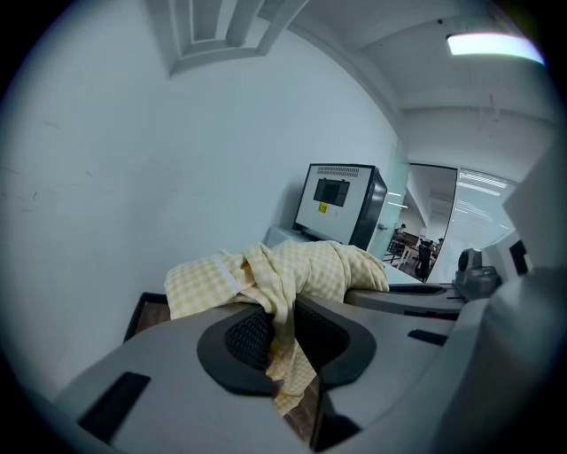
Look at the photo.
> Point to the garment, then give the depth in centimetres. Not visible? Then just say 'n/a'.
x=281, y=332, 8.6 cm
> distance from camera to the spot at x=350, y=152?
Roughly 112.0 cm
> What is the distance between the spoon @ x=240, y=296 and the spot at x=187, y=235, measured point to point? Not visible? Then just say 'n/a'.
n/a
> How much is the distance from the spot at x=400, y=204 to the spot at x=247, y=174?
Roughly 254.7 cm
